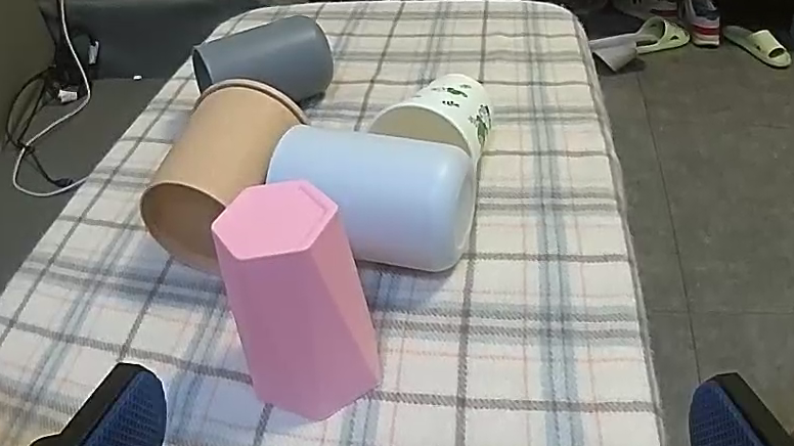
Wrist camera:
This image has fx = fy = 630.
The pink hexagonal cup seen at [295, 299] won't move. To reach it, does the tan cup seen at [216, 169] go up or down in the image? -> down
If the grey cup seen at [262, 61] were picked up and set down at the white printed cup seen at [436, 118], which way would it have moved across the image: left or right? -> right
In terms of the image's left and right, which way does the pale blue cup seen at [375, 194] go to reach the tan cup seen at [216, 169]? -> left
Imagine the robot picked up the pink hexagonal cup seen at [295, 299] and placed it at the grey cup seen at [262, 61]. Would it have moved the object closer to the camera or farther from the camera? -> farther
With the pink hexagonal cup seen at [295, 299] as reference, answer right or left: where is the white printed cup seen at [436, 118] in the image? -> right
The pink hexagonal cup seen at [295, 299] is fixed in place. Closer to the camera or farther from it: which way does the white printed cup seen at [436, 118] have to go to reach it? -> closer
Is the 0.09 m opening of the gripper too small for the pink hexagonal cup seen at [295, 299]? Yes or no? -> No.
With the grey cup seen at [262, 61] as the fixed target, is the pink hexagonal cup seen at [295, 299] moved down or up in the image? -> up
